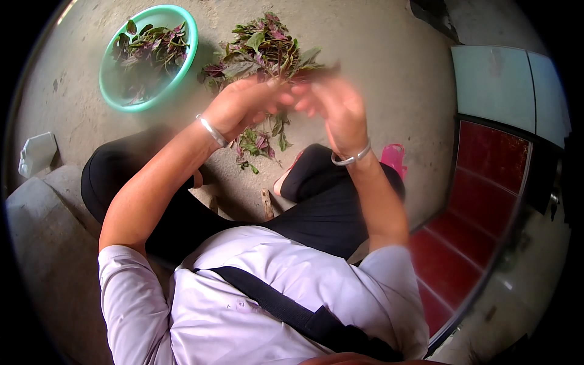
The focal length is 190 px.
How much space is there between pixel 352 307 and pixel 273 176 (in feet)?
1.869

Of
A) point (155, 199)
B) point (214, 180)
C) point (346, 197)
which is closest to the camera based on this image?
point (155, 199)

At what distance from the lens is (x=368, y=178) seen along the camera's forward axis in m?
0.249

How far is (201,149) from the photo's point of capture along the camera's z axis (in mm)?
214

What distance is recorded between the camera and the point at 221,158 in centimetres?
61.2

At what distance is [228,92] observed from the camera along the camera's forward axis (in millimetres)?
212

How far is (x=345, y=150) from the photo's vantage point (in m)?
0.231

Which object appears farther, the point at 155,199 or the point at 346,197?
the point at 346,197

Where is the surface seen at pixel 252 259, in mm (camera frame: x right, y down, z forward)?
(-49, 101, 223)

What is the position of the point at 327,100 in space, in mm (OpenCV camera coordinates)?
(44, -95, 204)

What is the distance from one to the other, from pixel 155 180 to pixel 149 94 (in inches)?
18.27

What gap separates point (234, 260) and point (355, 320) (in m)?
0.168

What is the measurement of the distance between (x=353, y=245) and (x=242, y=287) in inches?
11.73

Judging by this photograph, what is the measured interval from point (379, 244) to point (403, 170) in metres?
0.763

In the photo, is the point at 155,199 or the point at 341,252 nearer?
the point at 155,199

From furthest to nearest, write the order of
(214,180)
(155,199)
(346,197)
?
1. (214,180)
2. (346,197)
3. (155,199)

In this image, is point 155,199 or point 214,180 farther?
point 214,180

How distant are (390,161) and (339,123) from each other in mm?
685

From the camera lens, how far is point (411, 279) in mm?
198

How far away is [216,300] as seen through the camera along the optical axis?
0.145m

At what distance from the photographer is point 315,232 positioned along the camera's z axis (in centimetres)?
39.7

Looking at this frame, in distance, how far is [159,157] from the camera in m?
0.185

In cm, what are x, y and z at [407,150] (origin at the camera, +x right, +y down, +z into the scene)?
(66.0, -17.1, 90.0)
